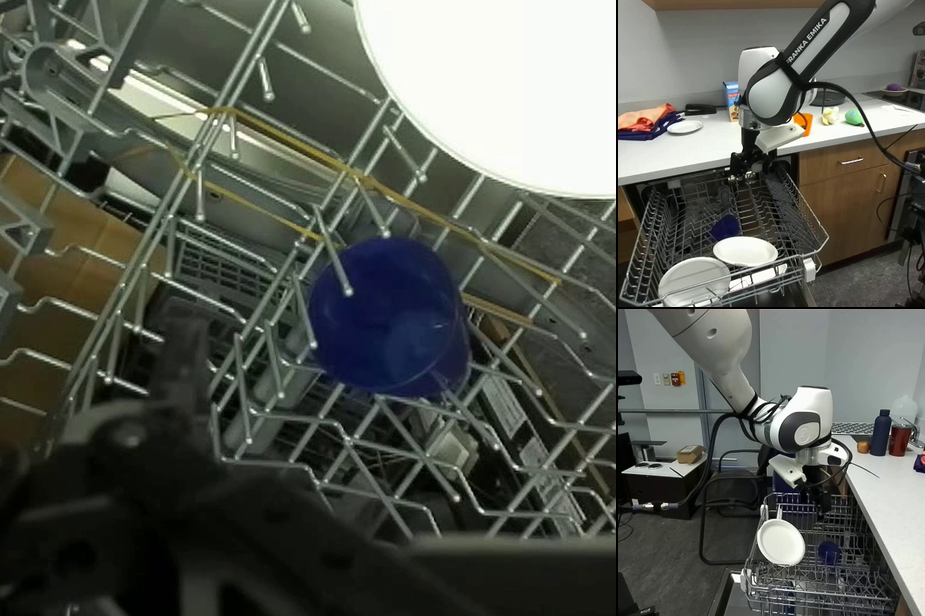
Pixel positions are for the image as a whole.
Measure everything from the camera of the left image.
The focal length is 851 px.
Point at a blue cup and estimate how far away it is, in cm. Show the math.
Pixel: (388, 318)
Endpoints: (375, 238), (398, 397)
Apparent size = sqrt((398 - 375)**2 + (397 - 238)**2) = 161 px
Physical size ~ 7.7 cm
Distance = focal length * physical size / apparent size = 851 * 7.7 / 161 = 40.7 cm
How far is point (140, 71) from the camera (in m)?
0.416
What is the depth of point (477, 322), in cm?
49.0
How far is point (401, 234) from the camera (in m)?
0.460
